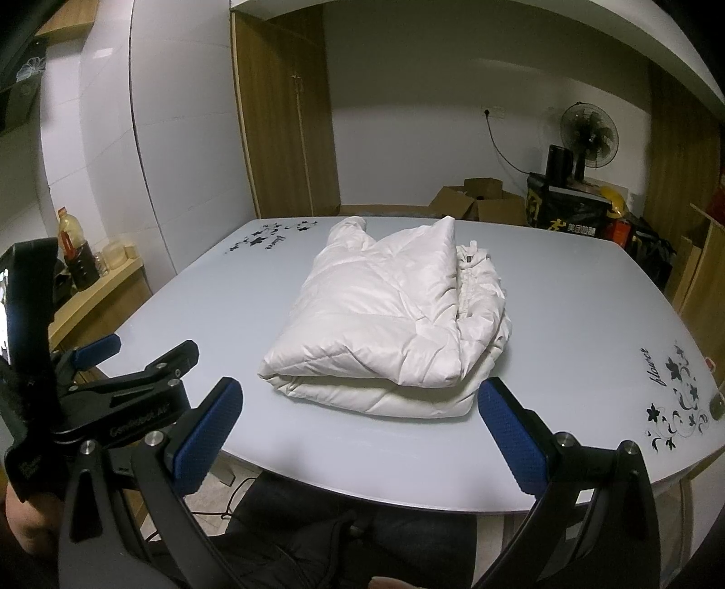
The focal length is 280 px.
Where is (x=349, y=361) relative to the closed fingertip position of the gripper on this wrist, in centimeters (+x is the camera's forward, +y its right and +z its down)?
(15.0, -1.2, 2.2)

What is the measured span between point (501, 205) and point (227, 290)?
4.834ft

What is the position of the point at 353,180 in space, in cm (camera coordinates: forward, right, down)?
(201.9, -5.9, -94.9)

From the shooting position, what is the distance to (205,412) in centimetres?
8.5

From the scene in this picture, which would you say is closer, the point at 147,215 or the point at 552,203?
the point at 147,215

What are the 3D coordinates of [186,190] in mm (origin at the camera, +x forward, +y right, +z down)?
(718, -554, -360)

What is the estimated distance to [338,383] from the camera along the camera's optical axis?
313 mm

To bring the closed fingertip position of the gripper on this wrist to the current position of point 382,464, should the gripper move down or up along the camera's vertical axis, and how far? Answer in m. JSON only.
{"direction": "down", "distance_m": 0.137}

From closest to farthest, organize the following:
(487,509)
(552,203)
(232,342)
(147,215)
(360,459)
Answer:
(487,509)
(360,459)
(232,342)
(147,215)
(552,203)

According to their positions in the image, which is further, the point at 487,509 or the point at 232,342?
the point at 232,342

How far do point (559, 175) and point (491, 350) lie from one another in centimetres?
168.5

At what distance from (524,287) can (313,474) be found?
0.485 metres

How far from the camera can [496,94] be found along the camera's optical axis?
135.2cm

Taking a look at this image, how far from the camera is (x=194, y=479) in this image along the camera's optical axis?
67 millimetres

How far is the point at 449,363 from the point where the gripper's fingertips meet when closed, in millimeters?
151

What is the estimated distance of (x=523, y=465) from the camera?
7.4 cm

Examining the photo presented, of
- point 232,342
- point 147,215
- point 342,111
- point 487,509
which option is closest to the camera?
point 487,509

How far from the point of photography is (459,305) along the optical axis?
309 mm

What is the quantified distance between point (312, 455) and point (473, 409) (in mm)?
198

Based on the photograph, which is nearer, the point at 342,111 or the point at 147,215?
the point at 147,215

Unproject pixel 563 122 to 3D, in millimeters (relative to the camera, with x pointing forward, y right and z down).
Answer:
(1139, 1276, -1141)

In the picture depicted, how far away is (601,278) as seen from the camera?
48.5 centimetres

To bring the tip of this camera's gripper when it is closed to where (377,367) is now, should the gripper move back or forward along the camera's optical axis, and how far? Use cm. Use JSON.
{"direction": "forward", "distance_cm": 14.0}

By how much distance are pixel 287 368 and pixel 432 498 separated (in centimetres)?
21.5

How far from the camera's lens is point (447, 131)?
1.621 metres

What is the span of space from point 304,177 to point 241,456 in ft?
5.027

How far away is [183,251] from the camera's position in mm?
749
